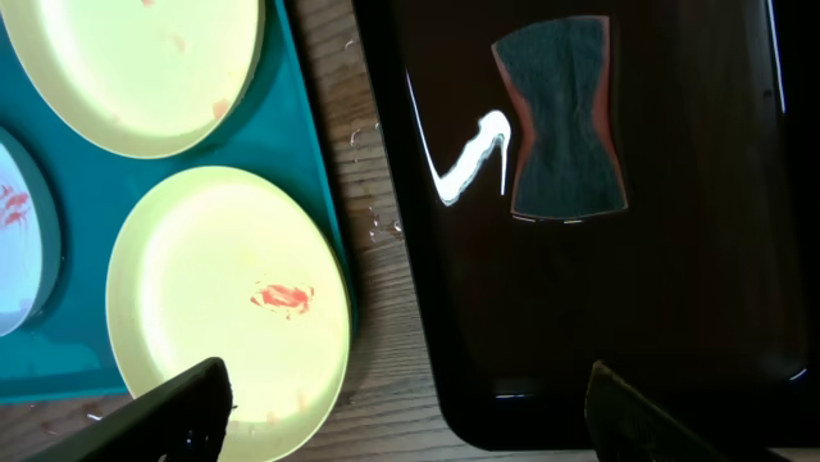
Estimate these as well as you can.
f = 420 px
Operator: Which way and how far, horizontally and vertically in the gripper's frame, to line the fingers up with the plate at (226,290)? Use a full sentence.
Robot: It's 0.12 m left and 0.08 m down in the gripper's frame.
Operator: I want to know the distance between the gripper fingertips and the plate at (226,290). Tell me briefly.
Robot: Something like 0.22 m.
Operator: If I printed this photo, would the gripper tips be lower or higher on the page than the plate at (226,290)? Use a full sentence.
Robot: The gripper tips are lower in the photo.
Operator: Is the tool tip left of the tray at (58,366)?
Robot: No
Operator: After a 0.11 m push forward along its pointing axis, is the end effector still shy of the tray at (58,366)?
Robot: Yes
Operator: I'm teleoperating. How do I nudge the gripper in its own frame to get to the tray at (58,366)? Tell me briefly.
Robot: Shift 0.30 m left, 0.18 m down and 0.20 m forward.
